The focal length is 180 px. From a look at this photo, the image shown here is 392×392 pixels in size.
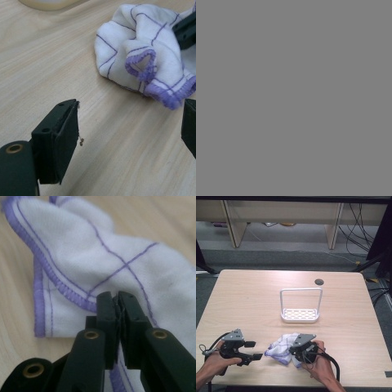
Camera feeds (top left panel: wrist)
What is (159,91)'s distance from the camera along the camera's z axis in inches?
5.63

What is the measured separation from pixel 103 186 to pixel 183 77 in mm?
111

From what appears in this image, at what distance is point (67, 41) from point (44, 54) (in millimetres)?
32

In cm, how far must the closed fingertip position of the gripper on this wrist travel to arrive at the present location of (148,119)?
6.0

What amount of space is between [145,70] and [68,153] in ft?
0.306

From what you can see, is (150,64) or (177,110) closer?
(150,64)

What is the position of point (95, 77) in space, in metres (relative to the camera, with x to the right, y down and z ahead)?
(-0.002, -0.021, 0.179)

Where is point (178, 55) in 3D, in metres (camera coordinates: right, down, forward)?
(0.074, -0.039, 0.155)

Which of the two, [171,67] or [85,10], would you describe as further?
[85,10]

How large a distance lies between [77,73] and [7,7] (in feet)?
0.386

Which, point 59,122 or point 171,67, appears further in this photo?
point 171,67

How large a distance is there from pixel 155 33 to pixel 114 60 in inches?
1.82

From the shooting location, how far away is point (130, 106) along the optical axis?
0.552ft

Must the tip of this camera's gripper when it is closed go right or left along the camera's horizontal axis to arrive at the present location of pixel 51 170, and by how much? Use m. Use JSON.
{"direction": "left", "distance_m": 0.039}

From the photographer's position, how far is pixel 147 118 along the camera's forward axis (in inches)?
6.46

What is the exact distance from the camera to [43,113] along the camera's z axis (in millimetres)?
149

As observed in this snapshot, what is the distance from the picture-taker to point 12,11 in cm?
20.9

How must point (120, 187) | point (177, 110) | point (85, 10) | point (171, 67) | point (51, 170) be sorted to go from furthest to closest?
point (85, 10), point (177, 110), point (171, 67), point (120, 187), point (51, 170)

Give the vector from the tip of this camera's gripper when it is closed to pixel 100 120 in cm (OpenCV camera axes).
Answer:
(-2.0, 1.2, 4.3)

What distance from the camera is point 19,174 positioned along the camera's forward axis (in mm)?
56

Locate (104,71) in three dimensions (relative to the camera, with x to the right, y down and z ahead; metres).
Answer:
(0.007, -0.026, 0.176)

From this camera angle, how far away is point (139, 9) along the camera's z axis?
172 mm

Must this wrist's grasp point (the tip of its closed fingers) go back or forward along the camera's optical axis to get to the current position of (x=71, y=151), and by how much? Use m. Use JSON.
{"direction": "back", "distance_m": 0.023}

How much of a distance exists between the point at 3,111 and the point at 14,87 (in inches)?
0.90

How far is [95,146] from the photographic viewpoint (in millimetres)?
141

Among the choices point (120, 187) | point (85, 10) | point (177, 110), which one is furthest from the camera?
point (85, 10)

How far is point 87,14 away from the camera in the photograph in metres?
0.234
